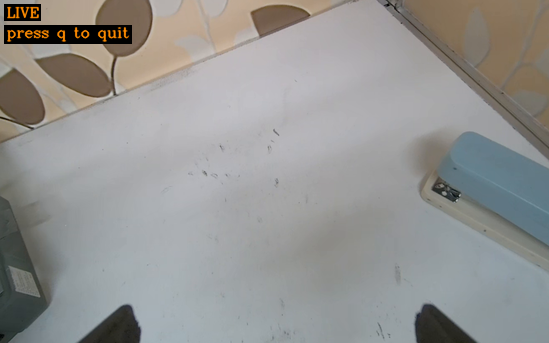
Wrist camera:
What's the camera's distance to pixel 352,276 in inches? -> 9.8 inches.
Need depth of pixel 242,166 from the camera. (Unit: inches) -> 13.3 inches.
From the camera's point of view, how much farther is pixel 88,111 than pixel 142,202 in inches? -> 5.1 inches.
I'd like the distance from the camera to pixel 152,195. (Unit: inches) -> 13.6 inches.
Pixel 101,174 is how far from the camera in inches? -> 15.1 inches.
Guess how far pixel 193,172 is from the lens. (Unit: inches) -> 13.8 inches.
